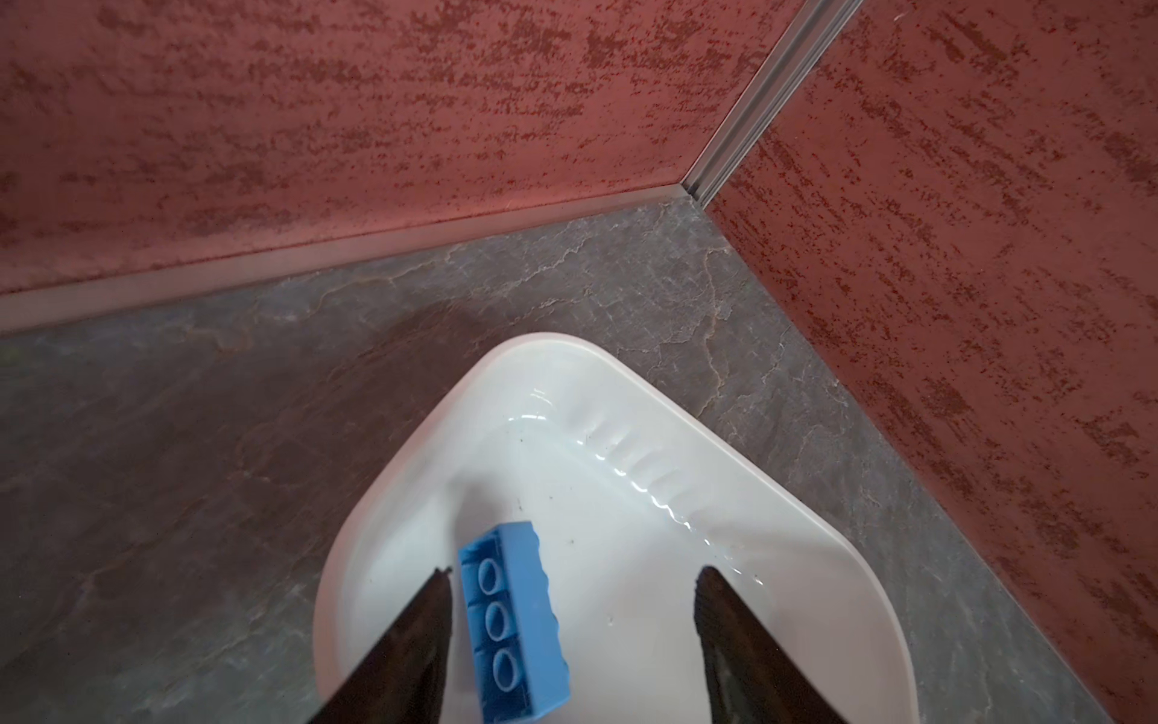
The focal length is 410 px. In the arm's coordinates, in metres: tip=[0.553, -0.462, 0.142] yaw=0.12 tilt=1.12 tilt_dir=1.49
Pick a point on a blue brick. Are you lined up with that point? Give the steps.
Blue brick: pixel (520, 667)
Going straight down, the gripper lands at: (489, 625)
Gap right in the image ≈ 0.014 m
Gap up in the image ≈ -0.013 m
Image right, in the arm's axes = (cos(yaw), sin(yaw)) = (cos(0.12), sin(0.12)) = (0.993, 0.120)
Image up, in the arm's axes = (-sin(yaw), cos(yaw)) = (-0.120, 0.993)
Move = gap right × image right + gap up × image up = 0.014 × (0.993, 0.120) + (-0.013) × (-0.120, 0.993) = (0.015, -0.011) m
Target = tip + move = (0.553, -0.462) + (0.015, -0.011) = (0.568, -0.473) m
Length of the move = √(0.015² + (-0.011)²) = 0.019 m
Lined up (within 0.02 m)? 0.019 < 0.02, so yes
